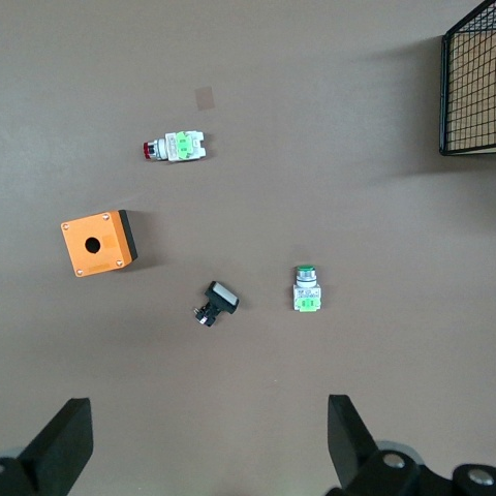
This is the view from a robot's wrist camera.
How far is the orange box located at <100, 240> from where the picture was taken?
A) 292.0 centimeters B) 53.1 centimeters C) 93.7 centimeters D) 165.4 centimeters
B
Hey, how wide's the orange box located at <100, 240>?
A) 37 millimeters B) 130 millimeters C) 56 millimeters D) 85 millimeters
D
